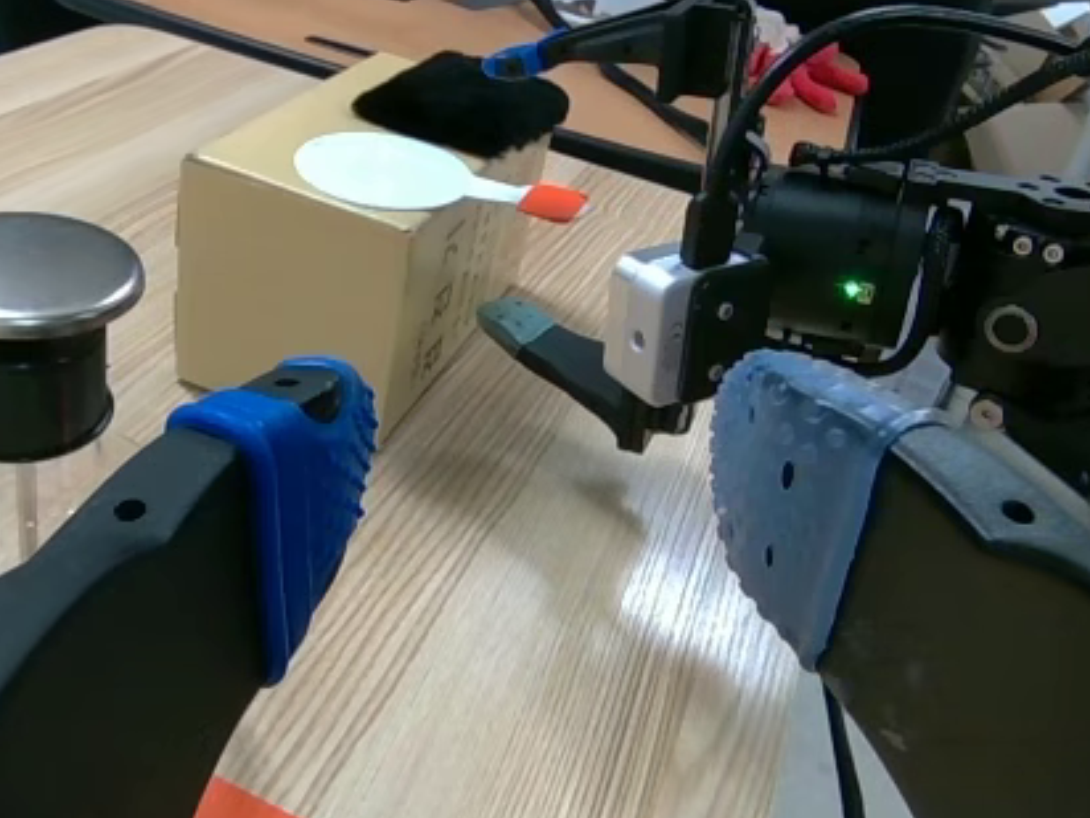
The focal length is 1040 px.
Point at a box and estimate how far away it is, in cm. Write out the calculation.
Position in the image: (289, 271)
Edges: (233, 134), (422, 393)
Span in the image = √((422 − 233)² + (393 − 134)²) = 321 px
Physical span ≈ 12.9 cm
Depth = focal length × physical span / span in the image = 1040 × 12.9 / 321 = 41.8 cm
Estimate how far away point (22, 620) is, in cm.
8.2
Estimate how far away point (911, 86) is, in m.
1.049
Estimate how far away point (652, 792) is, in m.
0.313
